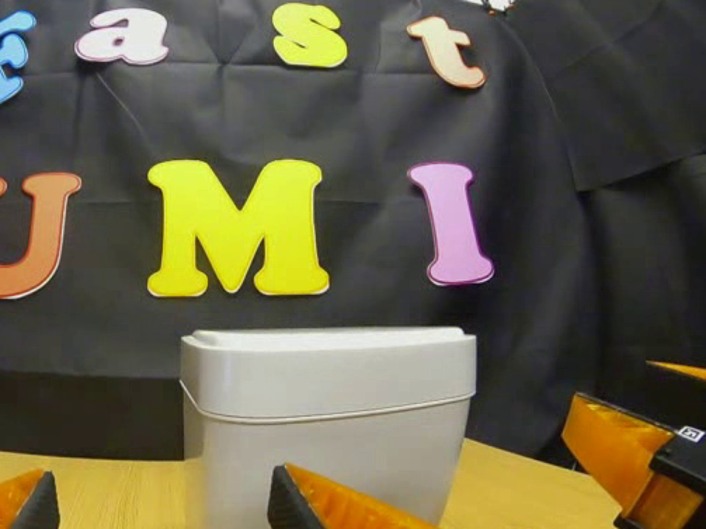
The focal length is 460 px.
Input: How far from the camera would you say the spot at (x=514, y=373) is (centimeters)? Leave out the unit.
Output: 91.8
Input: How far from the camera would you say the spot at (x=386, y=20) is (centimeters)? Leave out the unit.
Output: 110.9
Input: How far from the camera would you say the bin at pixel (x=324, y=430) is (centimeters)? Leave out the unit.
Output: 22.3
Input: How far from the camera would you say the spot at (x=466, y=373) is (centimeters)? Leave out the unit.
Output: 27.2
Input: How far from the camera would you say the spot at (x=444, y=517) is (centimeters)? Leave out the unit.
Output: 47.5
